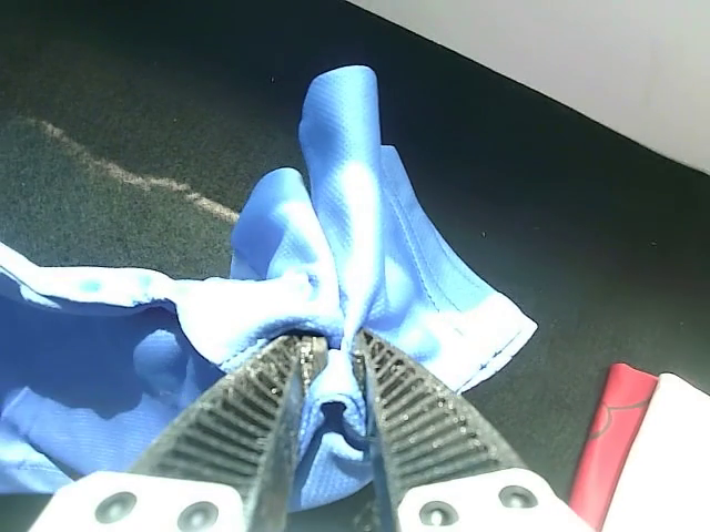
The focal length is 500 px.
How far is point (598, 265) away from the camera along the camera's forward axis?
1.072ft

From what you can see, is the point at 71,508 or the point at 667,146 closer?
the point at 71,508

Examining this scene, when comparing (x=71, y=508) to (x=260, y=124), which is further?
(x=260, y=124)

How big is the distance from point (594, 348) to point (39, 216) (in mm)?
348

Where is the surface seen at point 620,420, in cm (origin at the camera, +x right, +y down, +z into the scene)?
(15.4, 9.2, 28.8)

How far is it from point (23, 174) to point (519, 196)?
0.315 m

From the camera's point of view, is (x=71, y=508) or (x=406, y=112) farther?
(x=406, y=112)

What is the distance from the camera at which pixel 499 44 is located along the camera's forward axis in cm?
34.3

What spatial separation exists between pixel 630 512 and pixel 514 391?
8.2 cm

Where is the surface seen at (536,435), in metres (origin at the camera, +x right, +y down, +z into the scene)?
(0.109, 0.103, 0.296)

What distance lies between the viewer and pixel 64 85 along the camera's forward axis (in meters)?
0.333

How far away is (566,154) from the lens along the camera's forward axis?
0.347 meters

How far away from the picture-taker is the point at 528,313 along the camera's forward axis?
1.035 feet

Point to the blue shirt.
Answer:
[345,221]

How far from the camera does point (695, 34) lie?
0.922 feet

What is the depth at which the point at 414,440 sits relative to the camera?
0.307ft

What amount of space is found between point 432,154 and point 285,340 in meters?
0.242

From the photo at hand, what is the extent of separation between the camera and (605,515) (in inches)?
10.45
